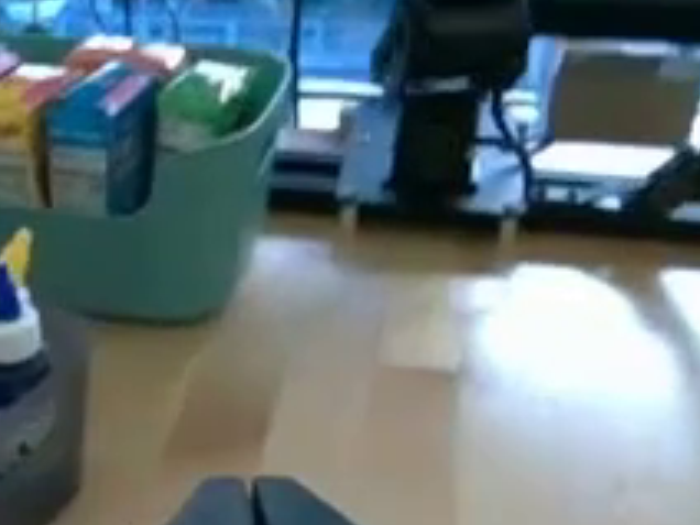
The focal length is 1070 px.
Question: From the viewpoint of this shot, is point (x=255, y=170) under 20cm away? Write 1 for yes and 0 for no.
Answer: 0

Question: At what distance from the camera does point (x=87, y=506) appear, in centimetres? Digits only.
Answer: 47.4

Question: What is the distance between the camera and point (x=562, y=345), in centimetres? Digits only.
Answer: 63.9

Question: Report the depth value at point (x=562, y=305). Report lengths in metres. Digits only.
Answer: 0.680

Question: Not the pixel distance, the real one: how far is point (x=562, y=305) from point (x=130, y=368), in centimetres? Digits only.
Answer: 26.7

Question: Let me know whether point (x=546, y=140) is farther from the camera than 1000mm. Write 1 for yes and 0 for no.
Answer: 0

